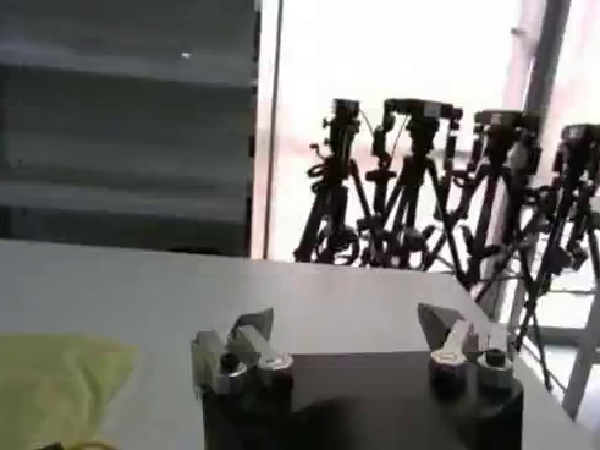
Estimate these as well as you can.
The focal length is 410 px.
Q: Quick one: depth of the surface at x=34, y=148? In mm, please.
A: It's 1487 mm away.
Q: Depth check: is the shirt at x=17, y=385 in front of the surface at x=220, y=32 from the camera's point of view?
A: Yes.
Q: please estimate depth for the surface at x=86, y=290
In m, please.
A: Estimated at 0.506 m.
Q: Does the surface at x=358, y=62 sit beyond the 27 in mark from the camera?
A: Yes.
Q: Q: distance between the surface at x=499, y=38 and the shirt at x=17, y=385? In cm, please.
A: Around 182.7 cm, point to point.
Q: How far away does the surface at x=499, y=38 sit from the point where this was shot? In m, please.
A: Roughly 1.567 m from the viewpoint.
